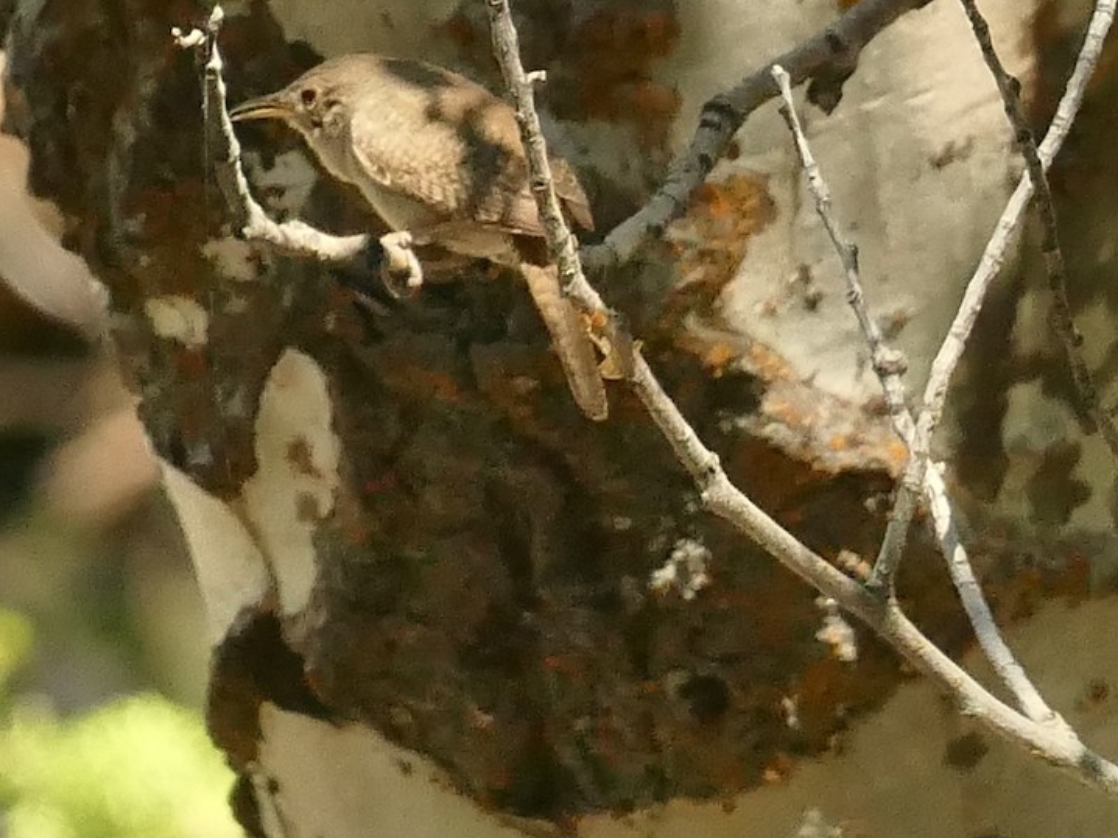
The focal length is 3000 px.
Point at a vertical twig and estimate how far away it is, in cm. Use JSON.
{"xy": [903, 424], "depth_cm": 67.0}
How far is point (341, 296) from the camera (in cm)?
75.2
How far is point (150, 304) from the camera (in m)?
0.797
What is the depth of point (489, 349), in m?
0.742
